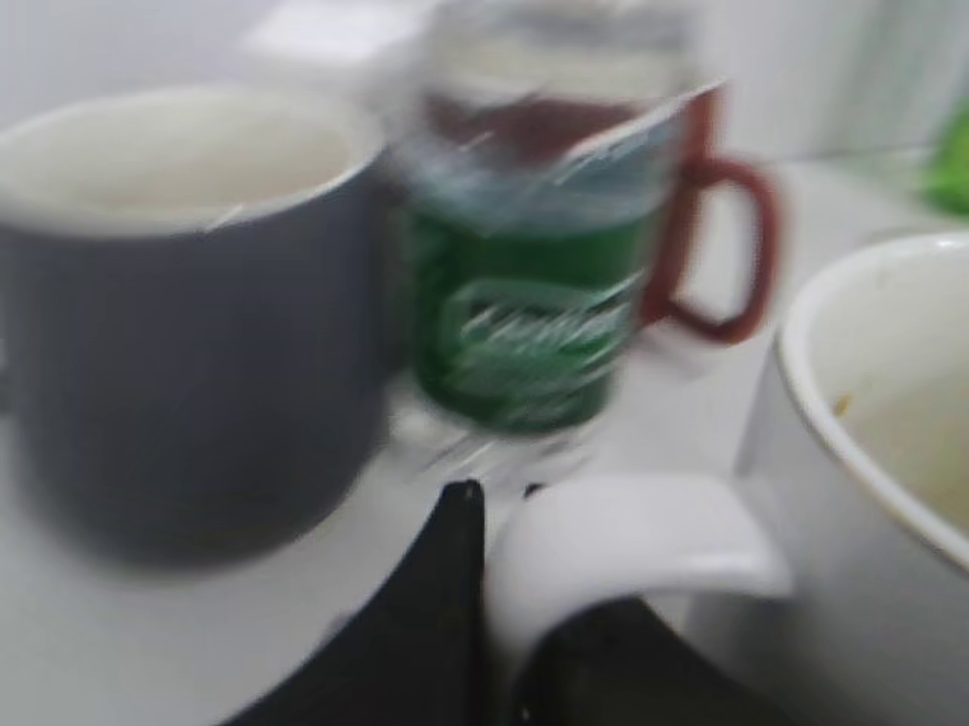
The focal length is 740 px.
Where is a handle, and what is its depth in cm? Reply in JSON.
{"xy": [707, 173], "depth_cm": 21.4}
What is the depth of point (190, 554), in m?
0.156
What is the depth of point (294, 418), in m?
0.161
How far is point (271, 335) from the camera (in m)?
0.148
